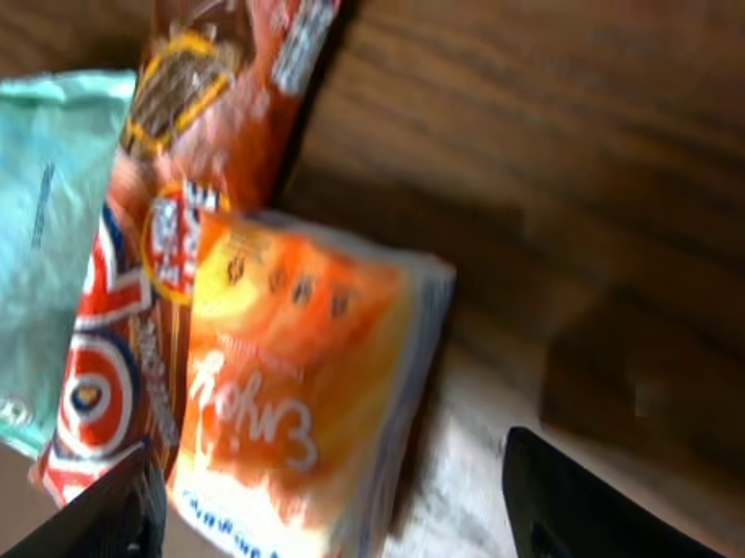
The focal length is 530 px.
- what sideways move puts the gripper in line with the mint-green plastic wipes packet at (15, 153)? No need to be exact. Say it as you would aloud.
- seventy-six millimetres left
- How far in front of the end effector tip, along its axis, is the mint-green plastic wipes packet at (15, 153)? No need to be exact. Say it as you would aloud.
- sixty-one millimetres
